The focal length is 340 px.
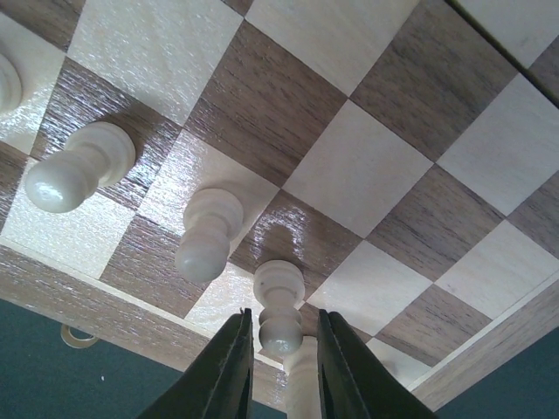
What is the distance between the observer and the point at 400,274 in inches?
4.34

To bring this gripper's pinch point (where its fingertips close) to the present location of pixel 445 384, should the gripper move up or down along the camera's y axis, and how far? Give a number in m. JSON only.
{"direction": "down", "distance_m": 0.037}

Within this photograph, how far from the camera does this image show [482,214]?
0.329 ft

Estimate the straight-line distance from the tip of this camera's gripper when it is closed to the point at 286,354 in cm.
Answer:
0.7

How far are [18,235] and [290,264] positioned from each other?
82 millimetres

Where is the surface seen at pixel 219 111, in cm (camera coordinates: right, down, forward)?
(-1.4, -2.5, 8.5)

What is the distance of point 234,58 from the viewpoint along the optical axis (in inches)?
3.14

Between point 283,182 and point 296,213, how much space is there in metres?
0.01

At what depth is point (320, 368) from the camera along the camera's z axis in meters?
0.10

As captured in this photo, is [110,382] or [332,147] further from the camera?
[110,382]

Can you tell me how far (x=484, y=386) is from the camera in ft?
0.58

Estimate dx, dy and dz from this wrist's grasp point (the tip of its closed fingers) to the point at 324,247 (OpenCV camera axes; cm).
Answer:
(1.2, -2.2, 0.9)

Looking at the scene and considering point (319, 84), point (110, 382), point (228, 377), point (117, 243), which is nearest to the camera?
point (228, 377)

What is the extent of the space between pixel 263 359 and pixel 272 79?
99 millimetres

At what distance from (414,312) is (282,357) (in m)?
0.05

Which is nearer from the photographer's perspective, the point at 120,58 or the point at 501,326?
the point at 120,58

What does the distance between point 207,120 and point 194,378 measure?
0.193 feet

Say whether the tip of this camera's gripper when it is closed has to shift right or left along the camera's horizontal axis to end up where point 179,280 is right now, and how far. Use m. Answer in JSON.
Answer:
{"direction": "left", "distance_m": 0.034}

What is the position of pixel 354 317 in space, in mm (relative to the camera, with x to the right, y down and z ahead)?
(27, 37, 119)

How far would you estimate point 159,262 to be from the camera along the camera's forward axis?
10.6 centimetres

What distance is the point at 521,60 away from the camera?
81 millimetres

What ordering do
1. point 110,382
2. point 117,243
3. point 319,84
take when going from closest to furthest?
1. point 319,84
2. point 117,243
3. point 110,382

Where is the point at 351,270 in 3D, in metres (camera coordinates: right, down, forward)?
(0.024, 0.019, 0.109)

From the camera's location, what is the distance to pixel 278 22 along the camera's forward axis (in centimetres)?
7.6

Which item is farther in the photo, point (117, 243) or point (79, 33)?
point (117, 243)

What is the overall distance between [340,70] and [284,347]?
0.07 metres

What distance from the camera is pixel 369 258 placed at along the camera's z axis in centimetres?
10.7
